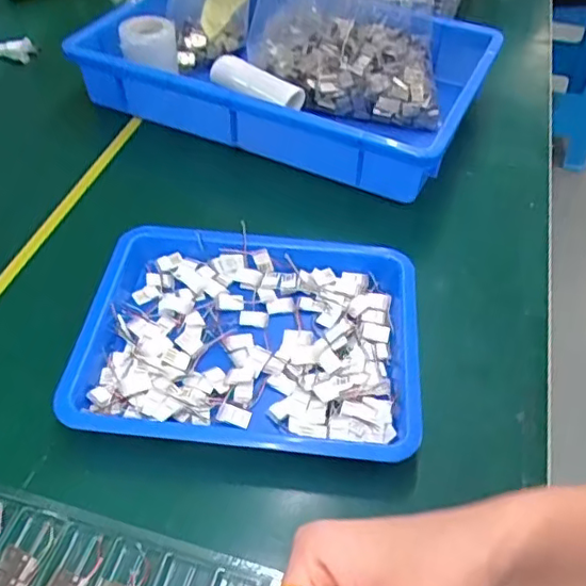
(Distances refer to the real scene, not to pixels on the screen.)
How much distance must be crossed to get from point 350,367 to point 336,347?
2.0 centimetres

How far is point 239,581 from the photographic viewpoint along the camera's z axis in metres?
0.326

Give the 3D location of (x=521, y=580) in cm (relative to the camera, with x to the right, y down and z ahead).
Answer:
(9.4, 11.8, 25.7)

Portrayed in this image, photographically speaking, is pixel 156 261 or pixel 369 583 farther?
pixel 156 261

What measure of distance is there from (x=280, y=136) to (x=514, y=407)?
0.290 metres

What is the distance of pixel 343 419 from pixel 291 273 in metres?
0.128

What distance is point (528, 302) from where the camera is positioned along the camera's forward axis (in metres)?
0.469

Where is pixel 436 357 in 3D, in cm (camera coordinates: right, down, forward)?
(10.2, 4.6, 44.7)

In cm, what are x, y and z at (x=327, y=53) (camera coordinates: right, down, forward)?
(3.5, -24.3, 63.8)

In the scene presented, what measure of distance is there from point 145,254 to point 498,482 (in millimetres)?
289

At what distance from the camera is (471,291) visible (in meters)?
0.480

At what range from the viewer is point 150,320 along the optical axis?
1.434 ft

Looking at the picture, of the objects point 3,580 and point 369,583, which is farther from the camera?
point 3,580

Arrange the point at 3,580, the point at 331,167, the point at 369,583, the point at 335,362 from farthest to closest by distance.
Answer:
1. the point at 331,167
2. the point at 335,362
3. the point at 3,580
4. the point at 369,583

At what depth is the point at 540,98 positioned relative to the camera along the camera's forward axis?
747mm

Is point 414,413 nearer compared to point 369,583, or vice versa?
point 369,583

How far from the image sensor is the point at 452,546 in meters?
0.251

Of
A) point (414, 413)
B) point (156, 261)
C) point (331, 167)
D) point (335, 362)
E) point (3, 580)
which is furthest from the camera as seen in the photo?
point (331, 167)

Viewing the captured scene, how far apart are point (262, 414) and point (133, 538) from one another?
0.339 feet

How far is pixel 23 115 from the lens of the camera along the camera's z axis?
714 mm

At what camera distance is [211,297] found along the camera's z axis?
0.458 m

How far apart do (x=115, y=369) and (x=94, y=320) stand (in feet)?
0.125

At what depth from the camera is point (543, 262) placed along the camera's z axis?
1.652 feet
